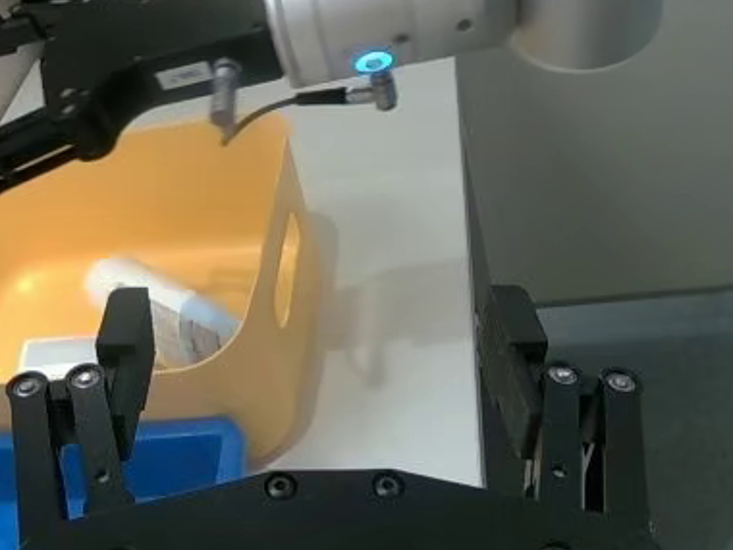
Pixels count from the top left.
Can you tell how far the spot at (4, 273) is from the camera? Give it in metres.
0.598
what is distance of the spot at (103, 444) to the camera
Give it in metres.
0.137
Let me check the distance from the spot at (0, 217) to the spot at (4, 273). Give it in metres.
0.056
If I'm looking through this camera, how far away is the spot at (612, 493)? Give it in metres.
0.139
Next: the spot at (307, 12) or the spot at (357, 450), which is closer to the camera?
spot at (307, 12)
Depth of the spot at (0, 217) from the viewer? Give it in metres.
0.564
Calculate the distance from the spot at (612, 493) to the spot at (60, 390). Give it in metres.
0.103
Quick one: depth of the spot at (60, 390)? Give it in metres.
0.145
